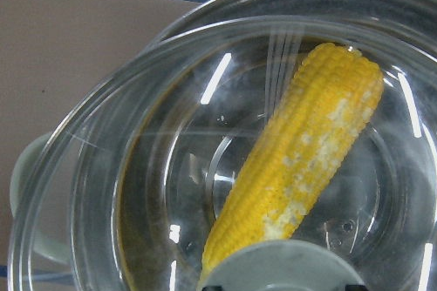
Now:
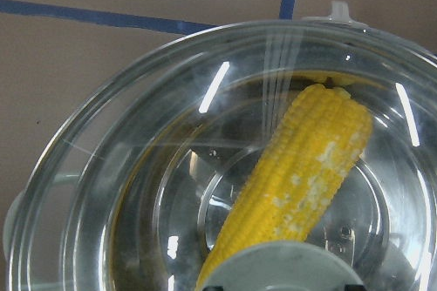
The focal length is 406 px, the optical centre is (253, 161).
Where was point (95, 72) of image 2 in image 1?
[101, 40]
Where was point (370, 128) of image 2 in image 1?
[382, 87]
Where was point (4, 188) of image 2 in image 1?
[9, 158]
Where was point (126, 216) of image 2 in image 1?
[134, 174]
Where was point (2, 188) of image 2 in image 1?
[7, 158]
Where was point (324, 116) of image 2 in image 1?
[336, 73]
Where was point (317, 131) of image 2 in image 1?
[328, 89]
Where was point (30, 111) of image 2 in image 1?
[35, 80]
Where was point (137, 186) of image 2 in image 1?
[145, 143]
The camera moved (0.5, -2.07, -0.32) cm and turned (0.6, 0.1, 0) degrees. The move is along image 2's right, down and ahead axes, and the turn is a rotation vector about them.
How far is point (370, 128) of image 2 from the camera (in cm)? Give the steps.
Same point in image 1: (382, 87)
Lens distortion: small
With the camera's turn undone = (382, 87) rotated by (-0.6, -0.1, 0) degrees = (381, 91)
Shift in y = 91 - 128 = -37 px
Pixels from centre = 91 - 161 = -70 px
Depth = (focal length * move down - pixels from centre * move ahead) / shift = (406 * (-2.07) - (-70) * (-0.32)) / (-37) = (-840.42 - 22.4) / (-37) = -862.82 / (-37) = 23.3 cm
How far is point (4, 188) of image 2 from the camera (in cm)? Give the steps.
Same point in image 1: (9, 158)
Lens distortion: small
With the camera's turn undone = (9, 158) rotated by (-0.6, -0.1, 0) degrees = (8, 162)
Shift in y = 162 - 188 = -26 px
Pixels from centre = 162 - 161 = 1 px
Depth = (focal length * move down - pixels from centre * move ahead) / shift = (406 * (-2.07) - 1 * (-0.32)) / (-26) = (-840.42 - (-0.32)) / (-26) = -840.1 / (-26) = 32.3 cm
